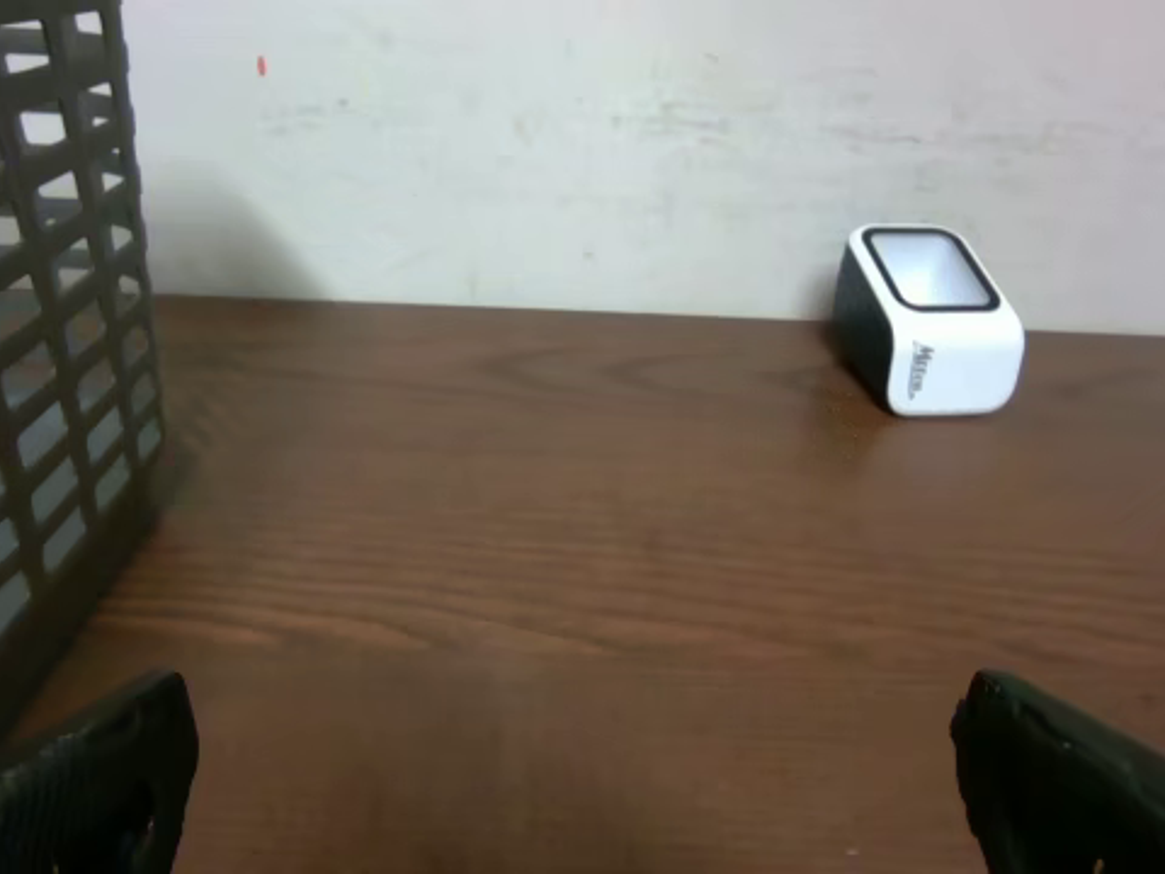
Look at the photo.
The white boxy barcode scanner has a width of 11 cm.
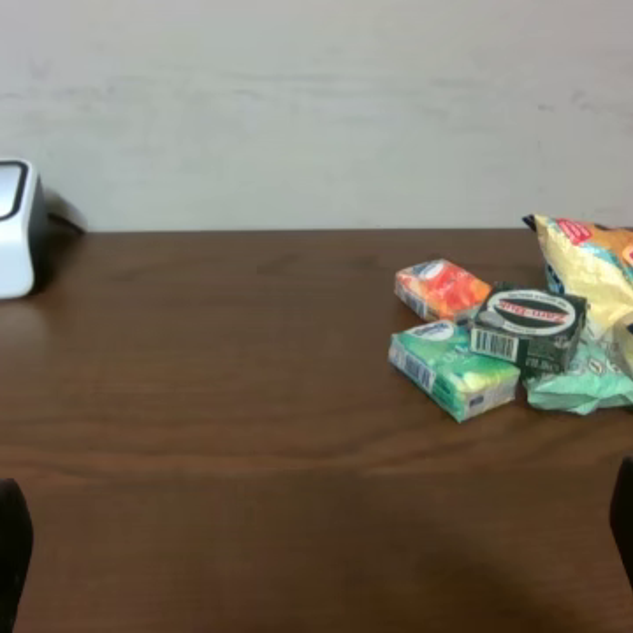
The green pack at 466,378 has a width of 4 cm.
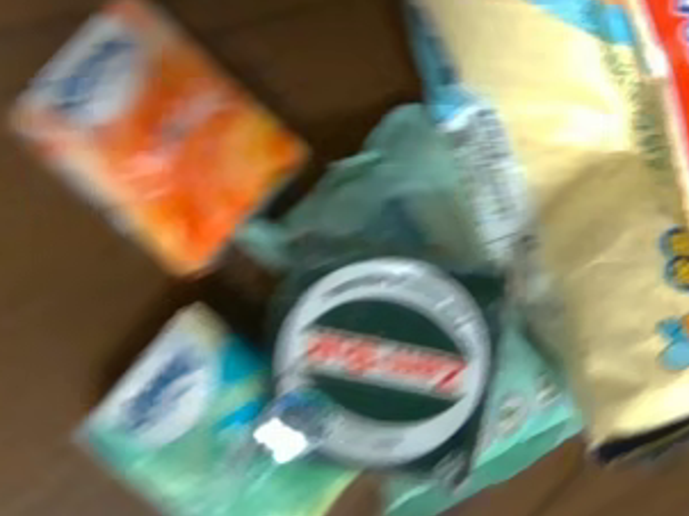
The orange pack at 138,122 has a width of 7 cm.
